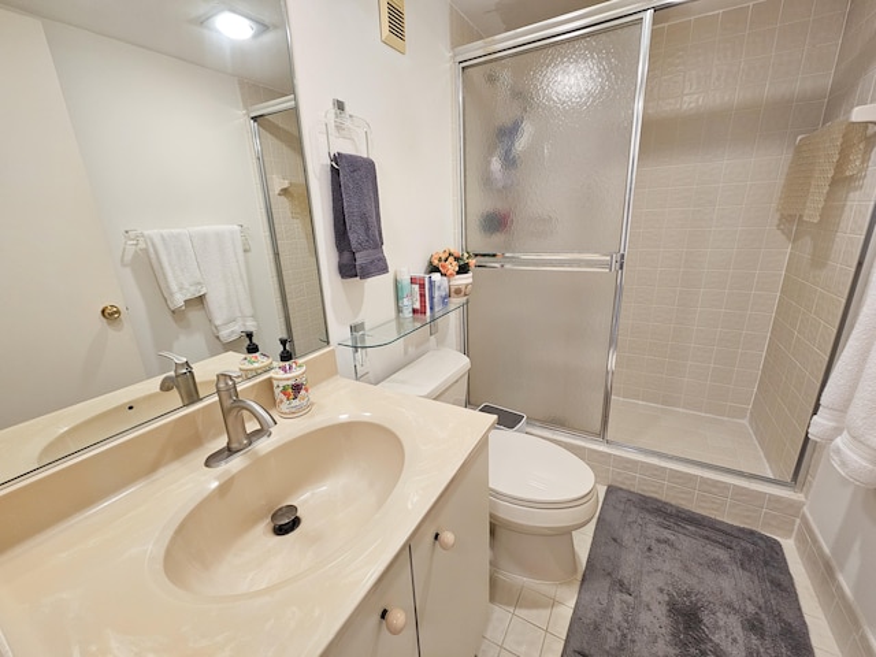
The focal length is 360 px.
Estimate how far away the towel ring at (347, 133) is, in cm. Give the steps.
Edge pixels: (333, 98), (333, 160)
Physical size: about 19.8 cm
Size in pixels = 160 - 98 = 62 px
Depth = focal length * physical size / size in pixels = 360 * 19.8 / 62 = 115.0 cm
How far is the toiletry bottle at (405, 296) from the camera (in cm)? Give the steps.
Edge pixels: (402, 269), (406, 317)
Physical size: about 20.0 cm
Size in pixels = sqrt((406 - 402)^2 + (317 - 269)^2) = 48 px
Depth = focal length * physical size / size in pixels = 360 * 20.0 / 48 = 150.0 cm
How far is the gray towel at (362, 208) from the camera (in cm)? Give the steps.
Edge pixels: (347, 153), (364, 280)
Physical size: about 41.0 cm
Size in pixels = sqrt((364 - 347)^2 + (280 - 153)^2) = 128 px
Depth = focal length * physical size / size in pixels = 360 * 41.0 / 128 = 115.3 cm
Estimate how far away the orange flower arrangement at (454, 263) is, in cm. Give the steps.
Edge pixels: (429, 258), (473, 268)
Physical size: about 20.1 cm
Size in pixels = sqrt((473 - 429)^2 + (268 - 258)^2) = 45 px
Depth = focal length * physical size / size in pixels = 360 * 20.1 / 45 = 160.8 cm
